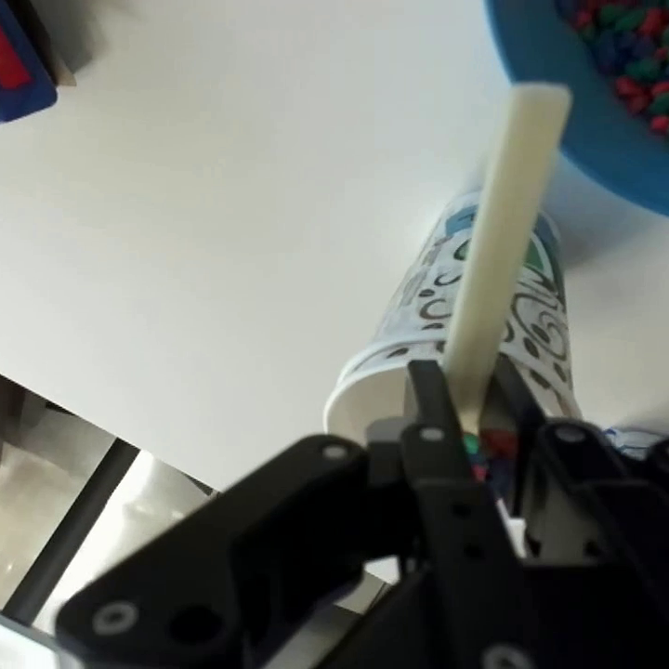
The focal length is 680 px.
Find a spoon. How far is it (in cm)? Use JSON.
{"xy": [503, 242], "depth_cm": 14.1}
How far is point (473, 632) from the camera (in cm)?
7.3
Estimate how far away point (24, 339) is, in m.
0.489
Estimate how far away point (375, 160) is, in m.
0.308
